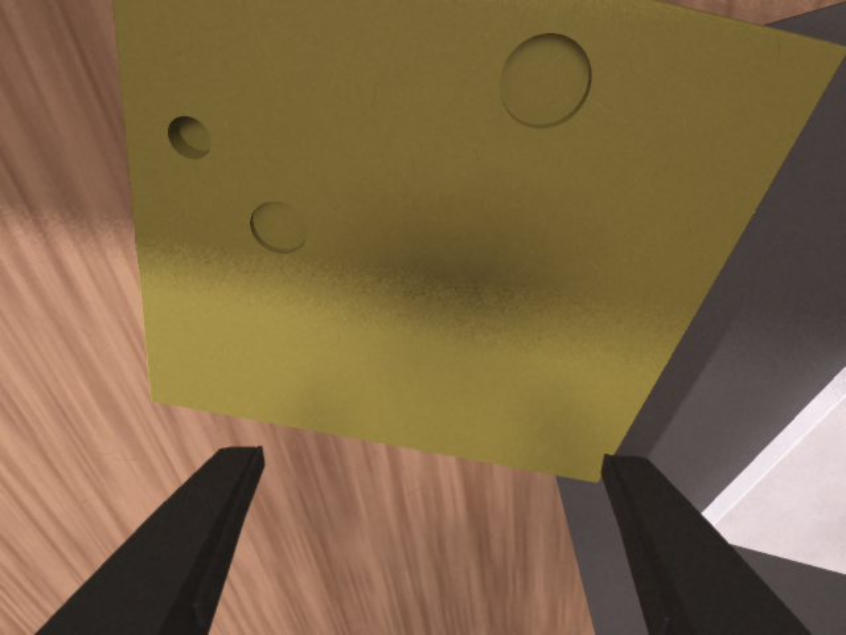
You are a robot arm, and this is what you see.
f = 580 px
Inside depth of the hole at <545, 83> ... 0.4 cm
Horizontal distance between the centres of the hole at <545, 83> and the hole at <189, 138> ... 10.0 cm
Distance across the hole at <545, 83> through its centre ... 2.4 cm
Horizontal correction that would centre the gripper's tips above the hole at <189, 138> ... 8.0 cm
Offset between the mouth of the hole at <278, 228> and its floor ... 0.3 cm
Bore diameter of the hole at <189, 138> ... 1.2 cm
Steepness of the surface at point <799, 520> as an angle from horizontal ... 0 deg
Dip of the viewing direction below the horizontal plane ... 55 deg
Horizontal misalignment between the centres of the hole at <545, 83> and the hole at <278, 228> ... 8.8 cm
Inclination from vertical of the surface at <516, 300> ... 90 deg
